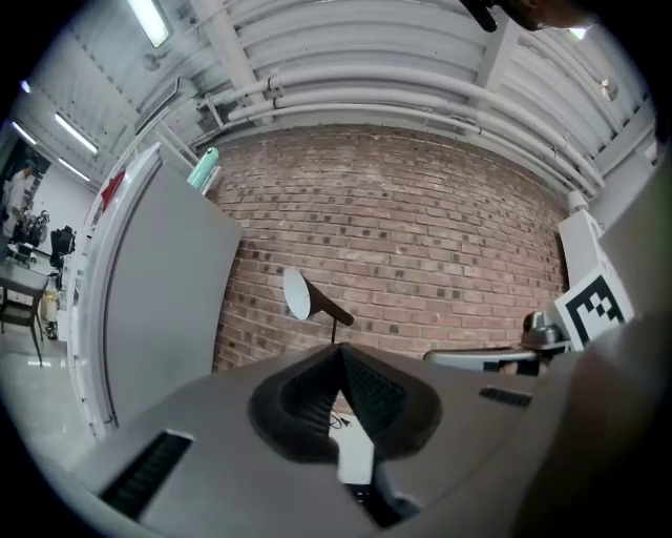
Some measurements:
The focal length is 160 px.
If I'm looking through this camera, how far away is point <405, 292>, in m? Point <405, 292> sits about 0.643 meters away.
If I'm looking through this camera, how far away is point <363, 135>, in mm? Somewhere near 935 millimeters.
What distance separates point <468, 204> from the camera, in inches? Point <468, 204> sits about 28.1 inches away.
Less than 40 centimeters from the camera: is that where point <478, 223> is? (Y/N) N
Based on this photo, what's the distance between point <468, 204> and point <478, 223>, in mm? About 125 millimeters apart.
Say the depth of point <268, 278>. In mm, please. 726 millimeters or so.
